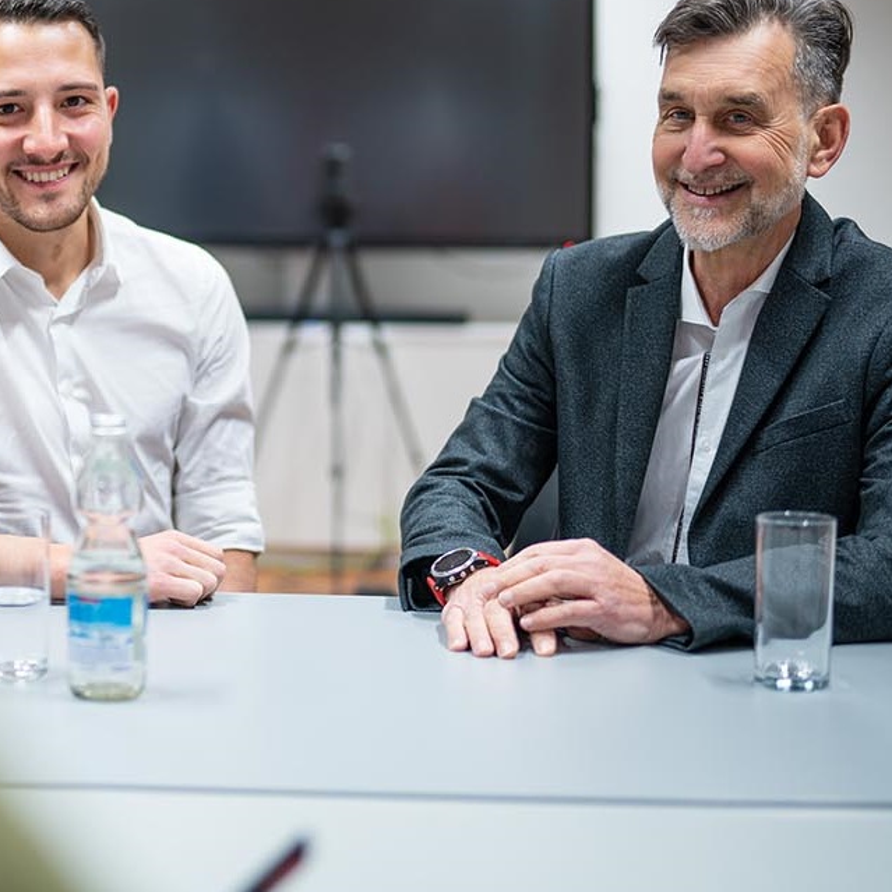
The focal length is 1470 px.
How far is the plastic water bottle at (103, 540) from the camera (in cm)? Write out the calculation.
Edge pixels: (107, 415), (105, 702)
Actual span ≈ 25.6 cm
Span in the image = sqrt((107 - 105)^2 + (702 - 415)^2) = 287 px
Depth = focal length * actual span / span in the image = 1470 * 25.6 / 287 = 131.1 cm
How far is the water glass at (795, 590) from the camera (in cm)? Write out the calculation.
Edge pixels: (795, 511), (791, 690)
Actual span ≈ 16.9 cm
Span in the image = sqrt((795 - 791)^2 + (690 - 511)^2) = 179 px
Depth = focal length * actual span / span in the image = 1470 * 16.9 / 179 = 138.8 cm
